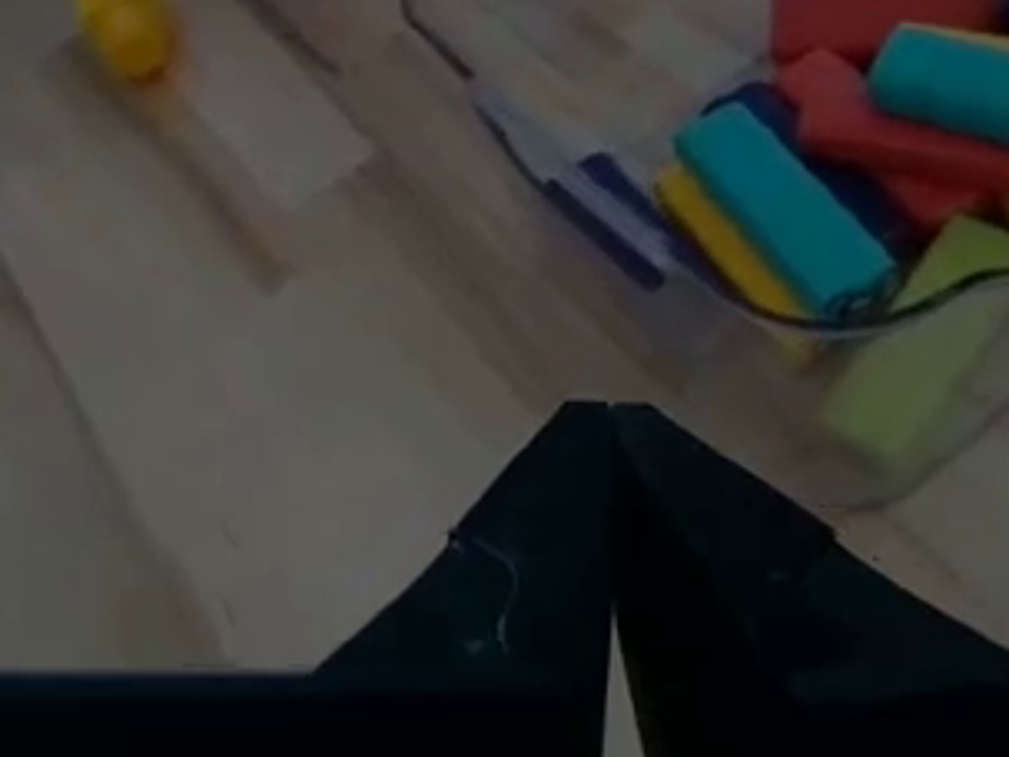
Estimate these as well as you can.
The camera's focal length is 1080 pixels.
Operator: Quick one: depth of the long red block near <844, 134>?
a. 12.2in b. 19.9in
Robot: a.
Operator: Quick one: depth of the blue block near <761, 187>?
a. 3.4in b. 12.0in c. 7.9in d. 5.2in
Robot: b.
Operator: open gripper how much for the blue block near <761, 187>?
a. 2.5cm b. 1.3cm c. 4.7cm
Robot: a.
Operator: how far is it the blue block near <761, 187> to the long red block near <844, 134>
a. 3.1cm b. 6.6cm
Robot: a.
